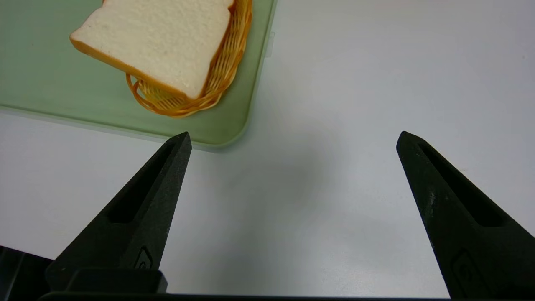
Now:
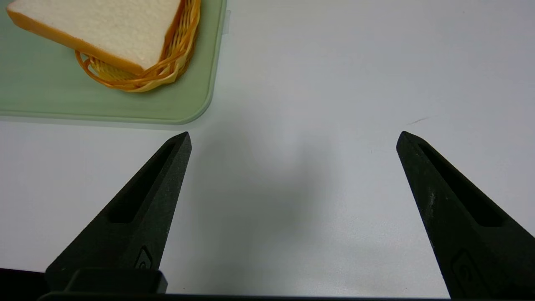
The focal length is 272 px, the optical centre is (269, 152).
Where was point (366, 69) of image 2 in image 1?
[409, 109]
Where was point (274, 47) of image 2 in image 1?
[316, 75]
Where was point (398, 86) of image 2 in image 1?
[441, 132]
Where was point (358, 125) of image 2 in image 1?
[393, 168]
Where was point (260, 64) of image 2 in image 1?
[300, 92]
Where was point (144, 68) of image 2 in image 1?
[189, 96]
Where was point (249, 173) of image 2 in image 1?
[280, 203]
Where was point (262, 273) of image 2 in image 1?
out of view
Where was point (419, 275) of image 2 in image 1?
out of view
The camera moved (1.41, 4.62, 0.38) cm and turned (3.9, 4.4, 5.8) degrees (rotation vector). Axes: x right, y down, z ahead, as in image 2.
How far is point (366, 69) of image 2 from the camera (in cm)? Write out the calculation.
Match in image 1: (409, 109)
Lens distortion: small
With the camera's turn undone = (409, 109) rotated by (-3.9, -4.4, -5.8) degrees = (379, 117)
Disparity in y = 117 − 69 = 48 px
Pixels from centre = 117 − 152 = -35 px
Depth = (focal length × move down − pixels from centre × move ahead) ÷ disparity = (272 × 4.62 − (-35) × 0.38) ÷ 48 = (1256.64 − (-13.3)) ÷ 48 = 1269.94 ÷ 48 = 26.5 cm
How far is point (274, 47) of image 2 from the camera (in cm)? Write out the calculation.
Match in image 1: (316, 75)
Lens distortion: small
With the camera's turn undone = (316, 75) rotated by (-3.9, -4.4, -5.8) degrees = (287, 92)
Disparity in y = 92 − 47 = 45 px
Pixels from centre = 92 − 152 = -60 px
Depth = (focal length × move down − pixels from centre × move ahead) ÷ disparity = (272 × 4.62 − (-60) × 0.38) ÷ 45 = (1256.64 − (-22.8)) ÷ 45 = 1279.44 ÷ 45 = 28.4 cm
